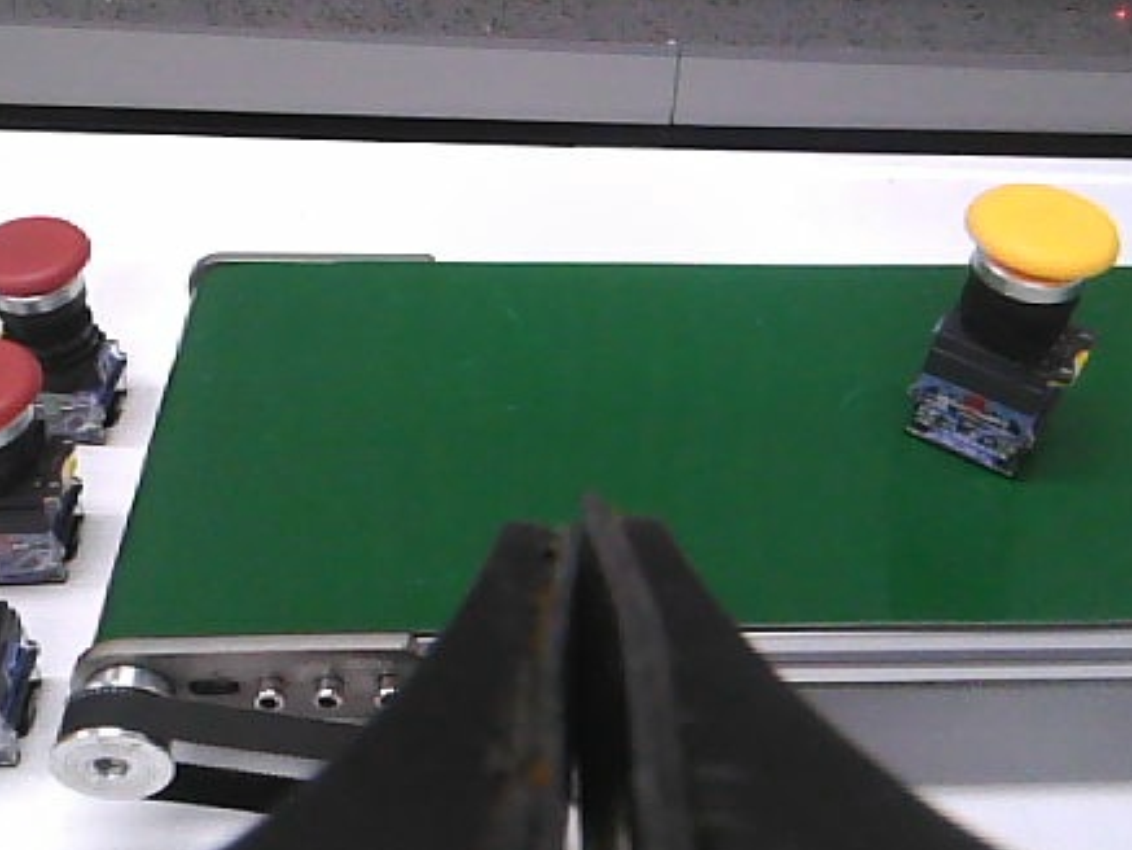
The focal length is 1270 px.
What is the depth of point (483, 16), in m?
0.570
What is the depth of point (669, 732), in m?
0.079
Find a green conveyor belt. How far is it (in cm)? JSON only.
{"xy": [366, 415], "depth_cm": 36.7}
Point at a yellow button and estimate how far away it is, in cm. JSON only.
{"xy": [1050, 234], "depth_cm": 32.2}
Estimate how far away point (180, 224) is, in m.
0.552
